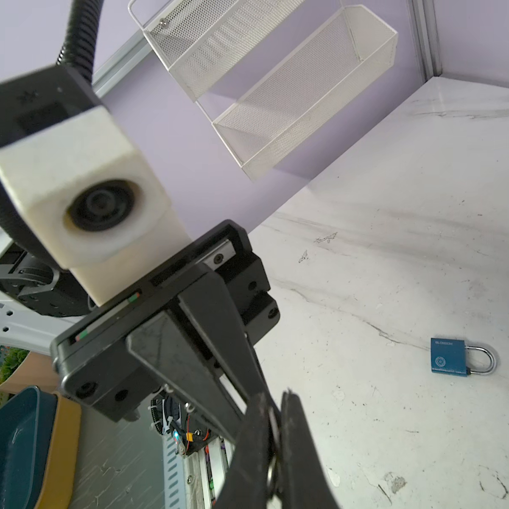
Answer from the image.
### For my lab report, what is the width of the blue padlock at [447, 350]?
35 millimetres

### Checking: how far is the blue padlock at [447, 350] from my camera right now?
331 millimetres

